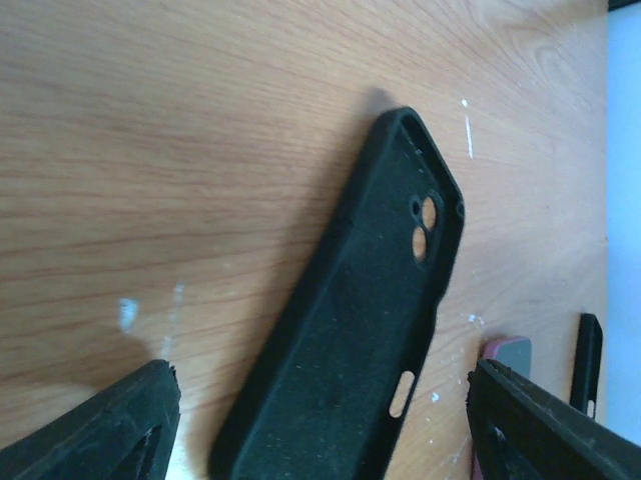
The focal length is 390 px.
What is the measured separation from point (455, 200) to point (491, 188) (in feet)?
0.246

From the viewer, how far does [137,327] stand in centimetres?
9.3

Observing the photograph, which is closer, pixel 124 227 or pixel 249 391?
pixel 124 227

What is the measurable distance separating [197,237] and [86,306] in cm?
3.1

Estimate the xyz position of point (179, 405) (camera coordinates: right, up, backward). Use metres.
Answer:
(-0.035, -0.042, -0.100)

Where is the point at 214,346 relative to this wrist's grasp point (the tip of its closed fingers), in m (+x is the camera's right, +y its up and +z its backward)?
(-0.030, 0.006, -0.013)

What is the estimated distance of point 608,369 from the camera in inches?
24.30

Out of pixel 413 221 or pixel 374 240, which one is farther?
pixel 413 221

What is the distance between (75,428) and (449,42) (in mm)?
226

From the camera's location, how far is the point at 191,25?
10.2 centimetres

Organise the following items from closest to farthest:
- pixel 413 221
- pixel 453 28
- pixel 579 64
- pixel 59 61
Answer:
pixel 59 61 → pixel 413 221 → pixel 453 28 → pixel 579 64

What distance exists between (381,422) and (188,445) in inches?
3.20

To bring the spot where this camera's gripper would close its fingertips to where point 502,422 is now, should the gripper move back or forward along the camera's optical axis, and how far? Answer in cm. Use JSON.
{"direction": "back", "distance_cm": 1.8}

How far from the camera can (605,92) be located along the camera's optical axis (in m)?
0.566

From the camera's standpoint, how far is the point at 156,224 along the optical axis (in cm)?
9.6

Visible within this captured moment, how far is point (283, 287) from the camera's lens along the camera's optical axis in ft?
0.411

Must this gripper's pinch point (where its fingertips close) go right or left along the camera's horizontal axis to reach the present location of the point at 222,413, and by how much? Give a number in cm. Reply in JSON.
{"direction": "left", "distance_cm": 2.8}

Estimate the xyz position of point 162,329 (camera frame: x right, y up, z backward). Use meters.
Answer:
(-0.038, -0.022, -0.097)

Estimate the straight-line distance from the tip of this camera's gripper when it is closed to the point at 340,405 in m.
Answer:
0.049

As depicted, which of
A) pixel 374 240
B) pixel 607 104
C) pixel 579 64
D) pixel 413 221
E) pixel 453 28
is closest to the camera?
pixel 374 240

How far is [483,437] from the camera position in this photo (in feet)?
0.281

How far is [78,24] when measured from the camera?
3.26 inches

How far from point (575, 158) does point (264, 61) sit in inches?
17.04

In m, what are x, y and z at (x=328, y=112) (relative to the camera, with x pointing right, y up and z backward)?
(0.004, 0.046, -0.140)

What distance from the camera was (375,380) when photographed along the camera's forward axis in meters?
0.152

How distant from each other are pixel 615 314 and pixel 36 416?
751mm

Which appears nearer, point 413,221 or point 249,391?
point 249,391
